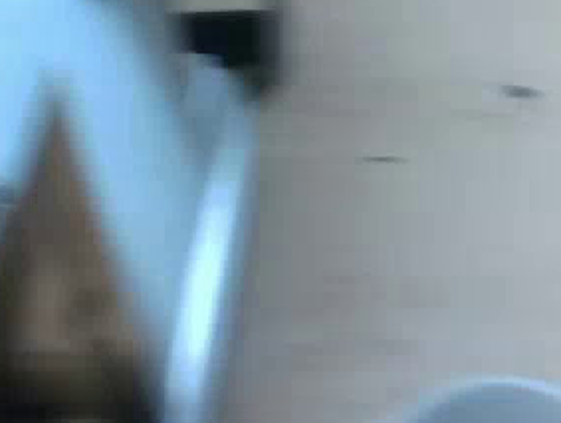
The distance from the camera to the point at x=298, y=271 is 0.536 metres.
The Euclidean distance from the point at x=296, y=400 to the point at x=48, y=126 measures 0.219 metres.
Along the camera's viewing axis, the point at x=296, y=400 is 0.495 metres out.
